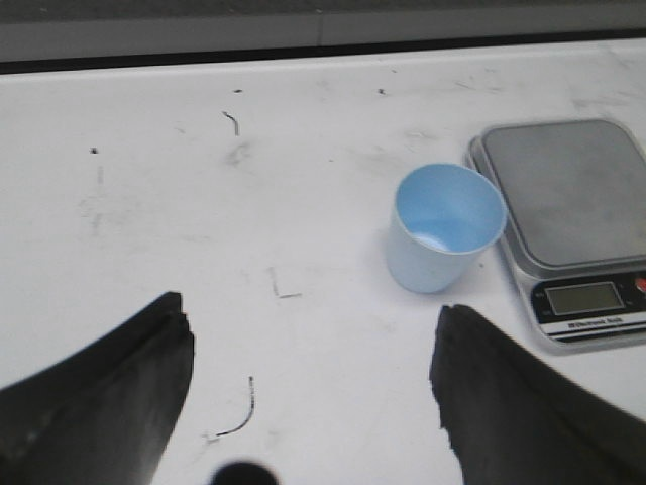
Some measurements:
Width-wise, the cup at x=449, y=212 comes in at 9.7 centimeters.
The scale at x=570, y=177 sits 41.1 centimeters from the camera.
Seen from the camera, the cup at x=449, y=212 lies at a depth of 39.1 centimeters.
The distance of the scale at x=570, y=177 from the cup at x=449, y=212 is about 11.0 centimeters.
